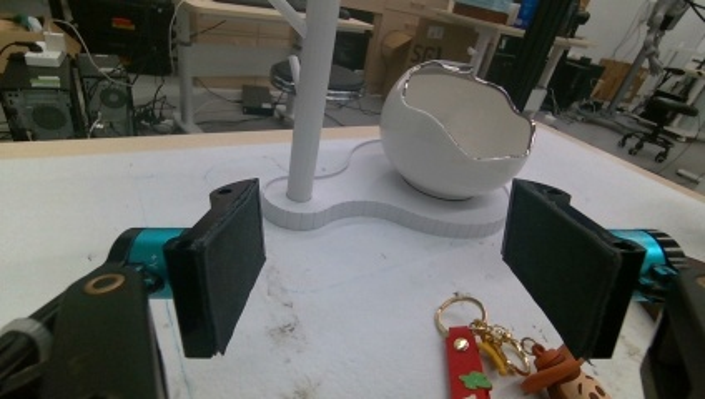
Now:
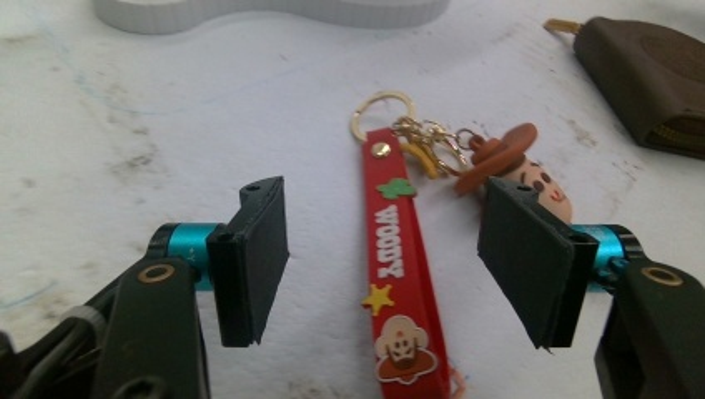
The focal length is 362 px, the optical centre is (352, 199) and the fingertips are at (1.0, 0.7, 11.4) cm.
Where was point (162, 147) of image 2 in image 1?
[301, 319]
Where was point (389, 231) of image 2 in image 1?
out of view
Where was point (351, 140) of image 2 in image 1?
[436, 331]
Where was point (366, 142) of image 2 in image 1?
[449, 335]
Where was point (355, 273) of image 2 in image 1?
out of view
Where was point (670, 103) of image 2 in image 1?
out of view
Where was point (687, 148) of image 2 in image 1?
out of view
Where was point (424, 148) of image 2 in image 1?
[495, 348]
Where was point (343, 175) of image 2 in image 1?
[431, 361]
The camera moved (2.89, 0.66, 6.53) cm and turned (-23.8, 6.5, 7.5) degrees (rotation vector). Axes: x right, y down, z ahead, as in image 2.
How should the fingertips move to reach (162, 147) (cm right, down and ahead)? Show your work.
In image 1: (301, 319)
Lens distortion: small
Corrected for the turn = (301, 319) rotated by (23.8, -6.5, -7.5) degrees = (268, 174)
Shift in x = 268 - 162 = 106 px
Pixels from centre = 268 - 352 = -84 px
Depth = (focal length * move right - pixels from centre * move ahead) / shift = (362 * 2.89 - (-84) * 6.53) / 106 = (1046.18 - (-548.52)) / 106 = 1594.7 / 106 = 15.0 cm
Right of the camera = (x - centre x) * depth / focal length = (162 - 352) * 15.0 / 362 = -7.9 cm
Down from the camera = (y - centre y) * depth / focal length = (147 - 199) * 15.0 / 362 = -2.2 cm
Offset = (right, down, depth) - fingertips = (-7.9, -2.2, 15.0) - (1.0, 0.7, 11.4) = (-8.9, -2.9, 3.6) cm
Would the fingertips close on that exact spot? no
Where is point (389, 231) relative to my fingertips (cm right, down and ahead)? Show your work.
In image 1: out of view, so can't triangulate
Depth by eye ≈ 12.3 cm
Right of the camera = (x - centre x) * depth / focal length = (389 - 352) * 12.3 / 362 = 1.3 cm
Down from the camera = (y - centre y) * depth / focal length = (231 - 199) * 12.3 / 362 = 1.1 cm
Offset = (right, down, depth) - fingertips = (1.3, 1.1, 12.3) - (1.0, 0.7, 11.4) = (0.3, 0.4, 0.9) cm
Would the fingertips close on that exact spot? maybe
